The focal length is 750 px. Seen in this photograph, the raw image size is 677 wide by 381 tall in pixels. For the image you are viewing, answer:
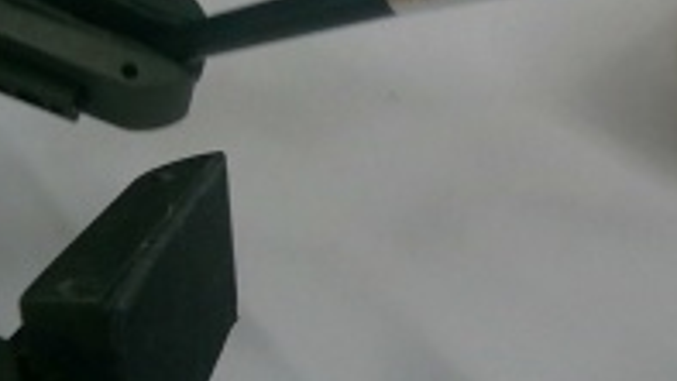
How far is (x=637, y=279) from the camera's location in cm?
18.8

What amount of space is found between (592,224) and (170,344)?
150mm

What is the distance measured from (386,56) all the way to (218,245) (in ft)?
0.60

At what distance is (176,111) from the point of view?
0.15m

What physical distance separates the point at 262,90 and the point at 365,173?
0.06 metres

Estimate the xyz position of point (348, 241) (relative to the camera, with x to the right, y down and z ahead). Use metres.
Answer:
(0.004, 0.015, 0.220)

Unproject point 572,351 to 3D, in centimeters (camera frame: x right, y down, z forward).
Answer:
(5.8, 4.0, 18.2)

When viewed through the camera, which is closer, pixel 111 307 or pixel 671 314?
pixel 111 307

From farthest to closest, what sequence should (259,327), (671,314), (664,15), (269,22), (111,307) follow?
(664,15) > (259,327) > (671,314) > (269,22) > (111,307)

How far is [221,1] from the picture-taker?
310 mm

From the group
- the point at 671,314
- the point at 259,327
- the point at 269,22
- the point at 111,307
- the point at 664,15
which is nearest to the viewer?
the point at 111,307

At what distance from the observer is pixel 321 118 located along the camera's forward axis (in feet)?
0.83

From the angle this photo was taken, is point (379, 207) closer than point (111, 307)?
No

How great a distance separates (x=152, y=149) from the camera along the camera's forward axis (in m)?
0.26

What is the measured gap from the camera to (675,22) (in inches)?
9.48

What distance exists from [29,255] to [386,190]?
0.378ft

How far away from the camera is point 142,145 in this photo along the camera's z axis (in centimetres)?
26.7

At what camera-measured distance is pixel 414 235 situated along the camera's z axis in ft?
0.71

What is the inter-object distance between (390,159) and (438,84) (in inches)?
1.38

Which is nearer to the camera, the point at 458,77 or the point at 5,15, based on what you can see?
the point at 5,15

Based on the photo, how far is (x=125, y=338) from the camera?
0.226 feet

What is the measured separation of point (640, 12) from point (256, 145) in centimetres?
14.0

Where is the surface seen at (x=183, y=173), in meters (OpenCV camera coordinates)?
(-0.019, -0.002, 0.094)
